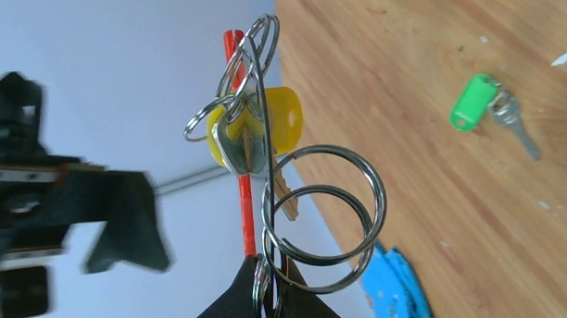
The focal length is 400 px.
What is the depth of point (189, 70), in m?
0.810
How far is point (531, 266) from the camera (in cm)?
31.5
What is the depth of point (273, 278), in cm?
11.7
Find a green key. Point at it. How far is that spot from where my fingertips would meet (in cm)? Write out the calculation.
Where the fingertips would meet: pixel (274, 261), depth: about 14.9 cm
Green key: pixel (481, 91), depth: about 29.1 cm
Forward = object depth - fingertip depth = 29.1 - 14.9 = 14.2 cm
Right of the fingertips: about 15.1 cm
Down from the fingertips: about -10.7 cm
Straight-line distance = sqrt(forward^2 + right^2 + down^2) = sqrt(14.2^2 + 15.1^2 + (-10.7)^2) = 23.3 cm
